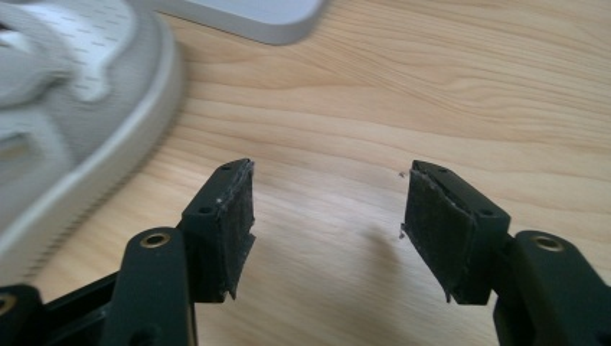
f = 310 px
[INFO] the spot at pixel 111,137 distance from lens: 4 in
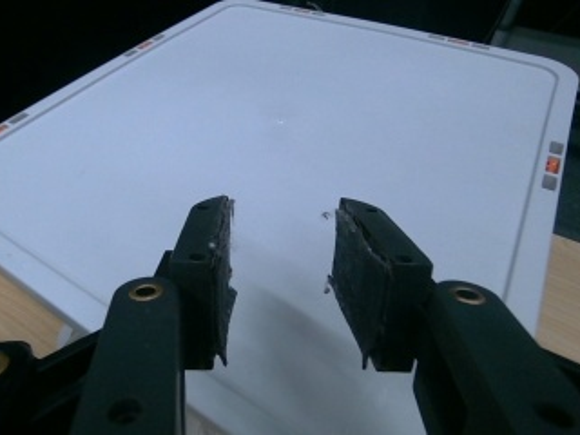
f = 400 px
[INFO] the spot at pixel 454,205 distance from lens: 6 in
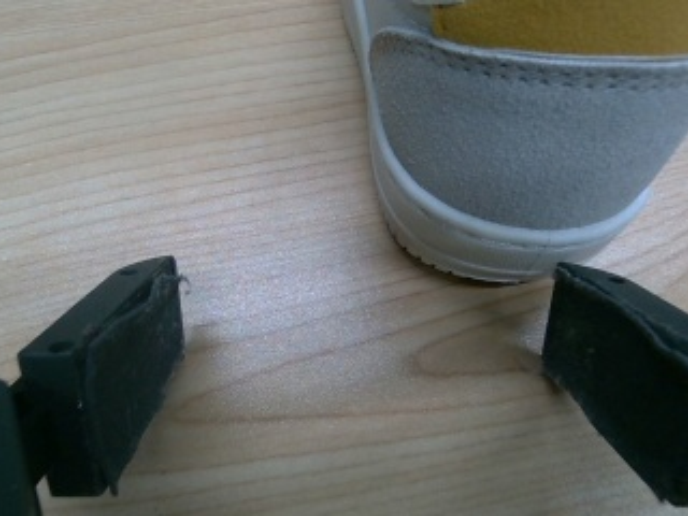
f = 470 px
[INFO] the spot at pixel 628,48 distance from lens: 3 in
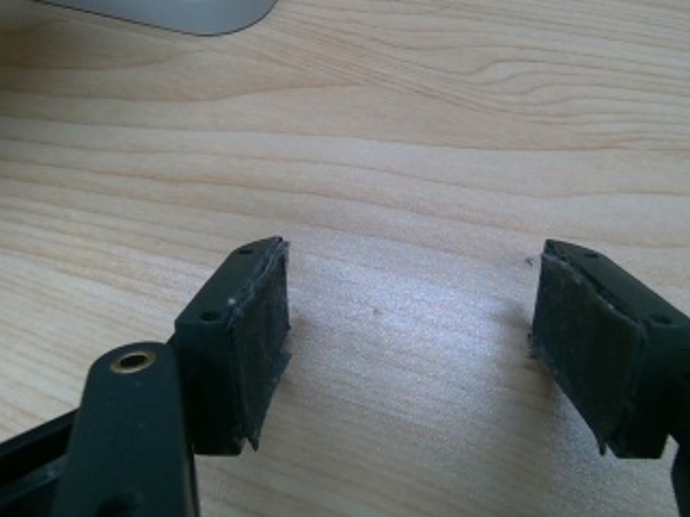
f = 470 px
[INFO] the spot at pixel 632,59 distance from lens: 6 in
